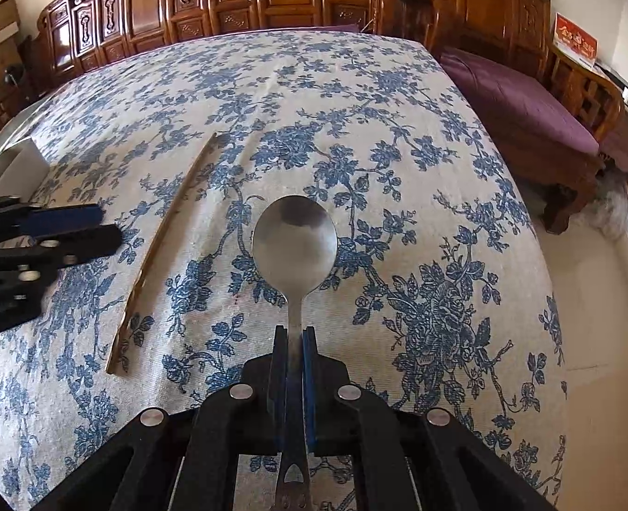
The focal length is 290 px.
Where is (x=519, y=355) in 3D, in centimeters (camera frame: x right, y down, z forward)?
(11.9, 5.5, 12.6)

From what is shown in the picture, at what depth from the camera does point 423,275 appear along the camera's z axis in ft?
0.51

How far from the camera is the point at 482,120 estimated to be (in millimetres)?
593

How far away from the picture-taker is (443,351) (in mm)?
130

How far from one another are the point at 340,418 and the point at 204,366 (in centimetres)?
8.2

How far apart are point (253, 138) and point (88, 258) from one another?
0.536ft

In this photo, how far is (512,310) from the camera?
0.14 m

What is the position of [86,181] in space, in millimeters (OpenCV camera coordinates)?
(-224, -77, 211)

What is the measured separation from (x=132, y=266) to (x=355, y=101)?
0.26m

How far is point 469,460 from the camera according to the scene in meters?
0.05

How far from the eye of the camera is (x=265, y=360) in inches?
3.84

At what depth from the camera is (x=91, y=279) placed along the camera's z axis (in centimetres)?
15.1

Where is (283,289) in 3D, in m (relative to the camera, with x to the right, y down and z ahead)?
(-0.014, 0.016, 0.137)

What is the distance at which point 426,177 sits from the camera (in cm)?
20.1

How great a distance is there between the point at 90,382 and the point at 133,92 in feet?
1.41

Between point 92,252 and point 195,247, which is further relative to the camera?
point 195,247

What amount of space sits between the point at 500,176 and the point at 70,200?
39.8cm

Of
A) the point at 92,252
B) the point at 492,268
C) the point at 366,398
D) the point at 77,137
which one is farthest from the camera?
the point at 77,137

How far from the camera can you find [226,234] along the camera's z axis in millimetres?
169

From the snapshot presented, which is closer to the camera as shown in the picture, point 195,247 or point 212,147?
point 195,247

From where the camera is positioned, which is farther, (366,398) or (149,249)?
(149,249)

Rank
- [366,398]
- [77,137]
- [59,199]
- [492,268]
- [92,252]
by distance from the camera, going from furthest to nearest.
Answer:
1. [77,137]
2. [59,199]
3. [492,268]
4. [92,252]
5. [366,398]

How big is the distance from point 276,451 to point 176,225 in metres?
0.16
